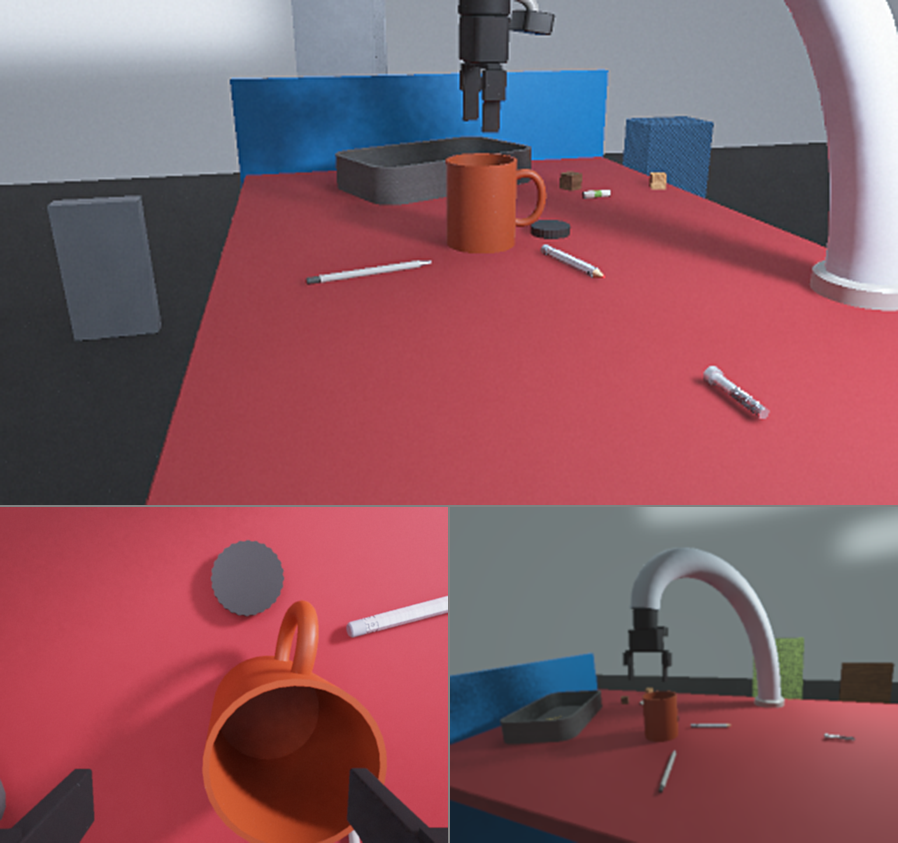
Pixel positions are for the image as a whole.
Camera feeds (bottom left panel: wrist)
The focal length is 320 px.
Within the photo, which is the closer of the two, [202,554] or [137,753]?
[202,554]

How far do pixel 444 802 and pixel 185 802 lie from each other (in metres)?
0.21

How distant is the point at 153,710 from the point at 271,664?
0.10 meters

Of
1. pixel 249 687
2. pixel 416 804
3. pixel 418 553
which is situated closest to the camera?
pixel 249 687

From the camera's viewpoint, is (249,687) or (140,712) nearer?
(249,687)

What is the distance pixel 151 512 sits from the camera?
0.731ft

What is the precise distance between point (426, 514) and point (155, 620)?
203 mm

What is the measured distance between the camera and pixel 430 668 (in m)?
0.24

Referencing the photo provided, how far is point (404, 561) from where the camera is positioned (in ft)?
0.74

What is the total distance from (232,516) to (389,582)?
12.1cm

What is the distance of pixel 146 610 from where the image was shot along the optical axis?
0.766 feet

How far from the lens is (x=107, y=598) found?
0.763 feet

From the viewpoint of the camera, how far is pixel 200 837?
262mm

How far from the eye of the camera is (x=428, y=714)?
9.59 inches

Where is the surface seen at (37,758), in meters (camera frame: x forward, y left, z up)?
(0.253, 0.147, -0.066)

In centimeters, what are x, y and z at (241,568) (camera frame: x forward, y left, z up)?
(21.7, -1.2, 7.2)

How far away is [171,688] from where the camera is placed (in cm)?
24.3
